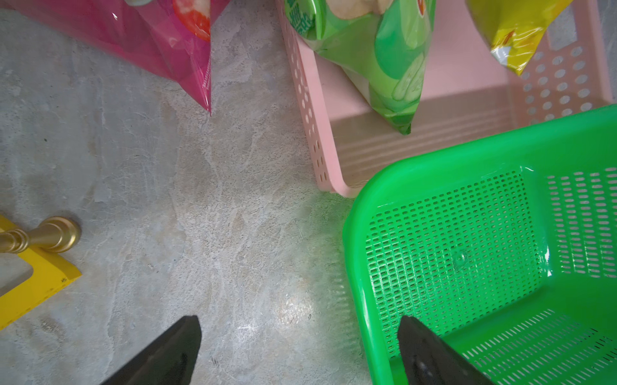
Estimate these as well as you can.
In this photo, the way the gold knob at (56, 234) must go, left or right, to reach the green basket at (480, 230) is right.
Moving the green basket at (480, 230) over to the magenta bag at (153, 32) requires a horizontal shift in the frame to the left.
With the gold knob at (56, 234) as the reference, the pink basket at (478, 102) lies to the right in the picture.
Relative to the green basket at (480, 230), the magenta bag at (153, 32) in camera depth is closer.
